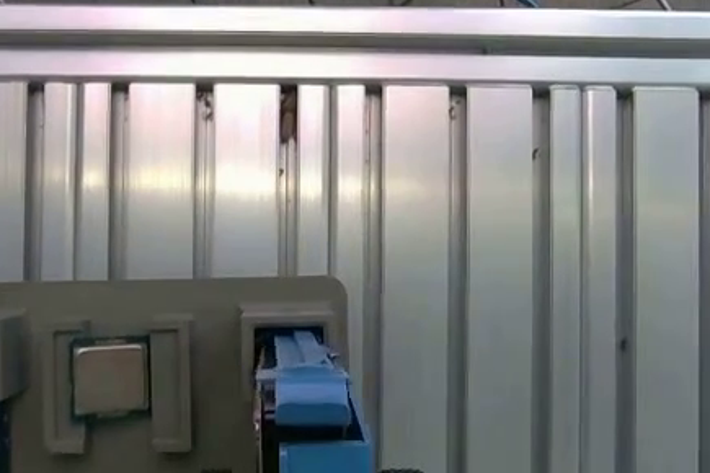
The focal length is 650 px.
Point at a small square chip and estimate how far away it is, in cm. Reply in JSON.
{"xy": [110, 375], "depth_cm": 28.5}
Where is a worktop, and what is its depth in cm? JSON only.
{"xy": [532, 341], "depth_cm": 30.6}
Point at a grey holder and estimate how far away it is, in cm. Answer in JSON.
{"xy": [116, 305], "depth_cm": 29.4}
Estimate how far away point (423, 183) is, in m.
0.306
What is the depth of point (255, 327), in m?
0.260
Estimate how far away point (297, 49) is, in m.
0.309
